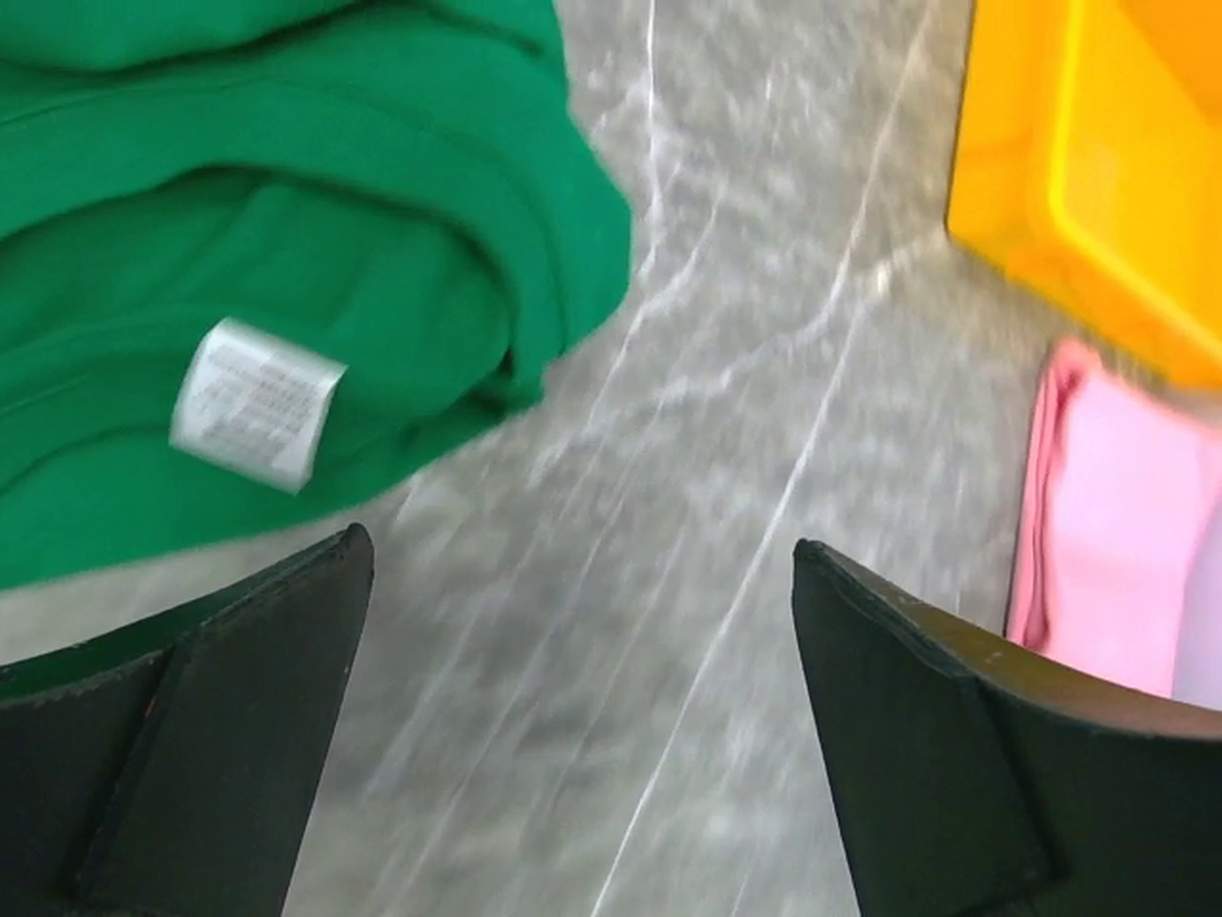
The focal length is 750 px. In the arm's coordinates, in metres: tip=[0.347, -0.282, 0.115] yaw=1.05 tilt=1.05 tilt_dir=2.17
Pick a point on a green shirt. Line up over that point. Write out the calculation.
Green shirt: at (430, 354)
Where the gripper would land: (392, 522)
Error right in the picture ≈ -0.014 m (as if seen from straight overhead; perspective puts the point's pixel right of the landing spot)
Error up in the picture ≈ 0.043 m
Picture right, in the arm's axes = (cos(yaw), sin(yaw)) = (cos(1.05), sin(1.05)) = (0.498, 0.867)
Picture up, in the arm's axes = (-sin(yaw), cos(yaw)) = (-0.867, 0.498)
Move = error right × picture right + error up × picture up = -0.014 × (0.498, 0.867) + 0.043 × (-0.867, 0.498) = (-0.044, 0.009) m
Target = tip + move = (0.347, -0.282) + (-0.044, 0.009) = (0.303, -0.273) m
Distance to move = √((-0.044)² + 0.009²) = 0.045 m
Already lined up (within 0.02 m)? 0.045 ≥ 0.02, so no
